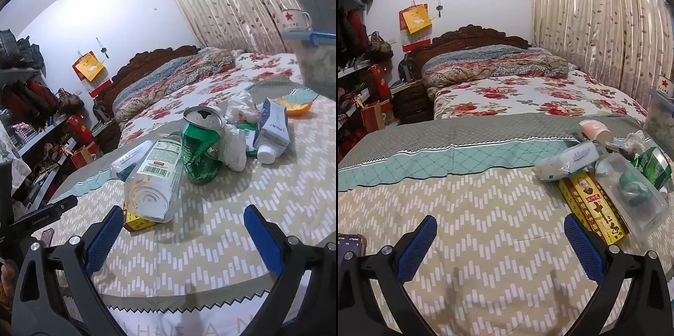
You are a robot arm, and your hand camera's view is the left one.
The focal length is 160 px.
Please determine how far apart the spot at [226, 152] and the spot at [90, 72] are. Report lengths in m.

They're about 2.388 metres apart.

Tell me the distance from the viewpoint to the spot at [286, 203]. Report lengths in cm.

Around 14.6 centimetres.

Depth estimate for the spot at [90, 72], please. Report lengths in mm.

The spot at [90, 72] sits about 1786 millimetres away.

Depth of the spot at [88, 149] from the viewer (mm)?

Somewhere near 1839 millimetres.

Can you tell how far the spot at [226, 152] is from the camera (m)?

It's 0.210 metres away.

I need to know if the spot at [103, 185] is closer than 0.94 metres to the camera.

Yes

